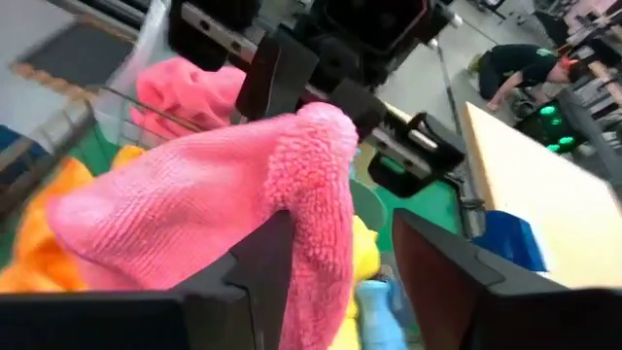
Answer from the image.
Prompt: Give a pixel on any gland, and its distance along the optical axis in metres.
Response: Gland not visible

